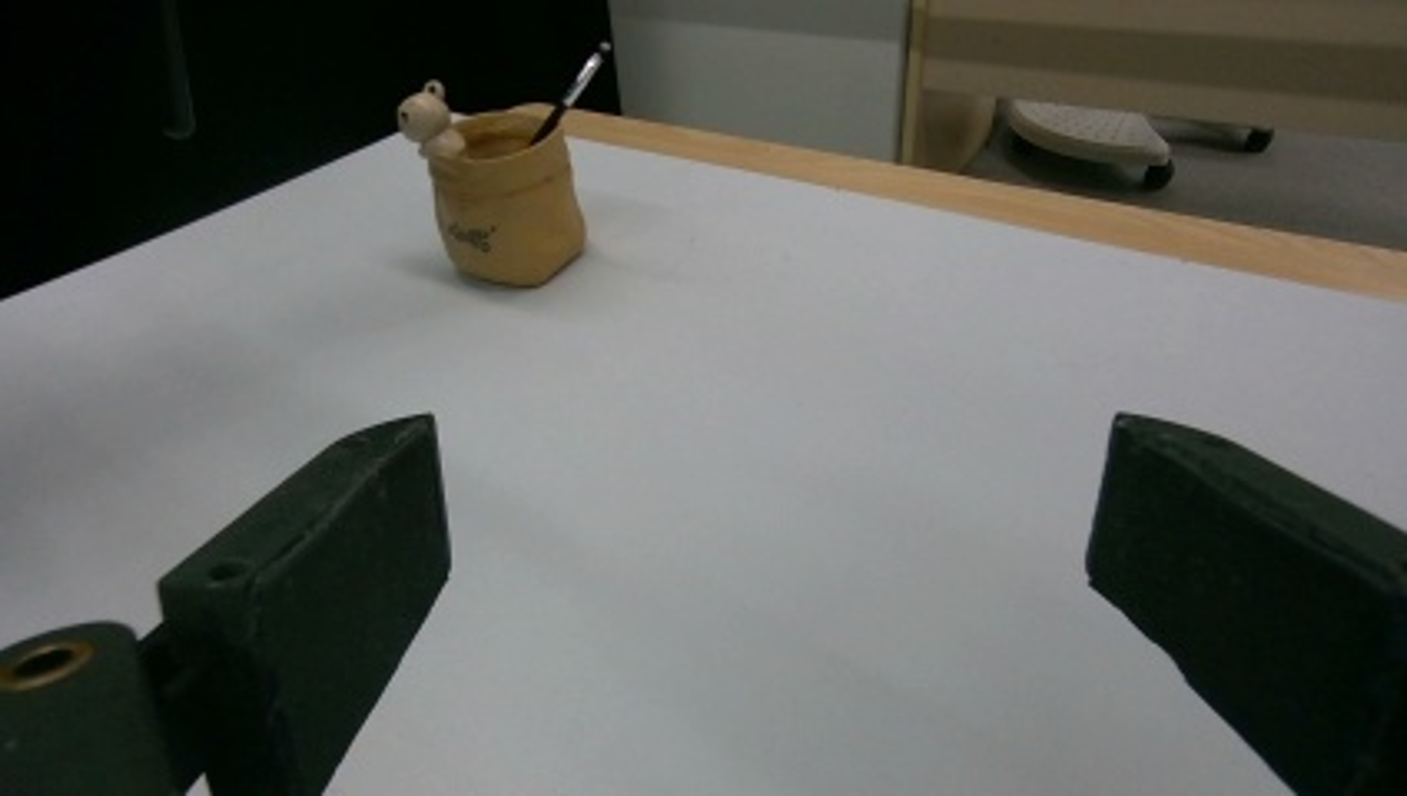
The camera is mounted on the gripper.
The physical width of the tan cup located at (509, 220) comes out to 0.078 m.
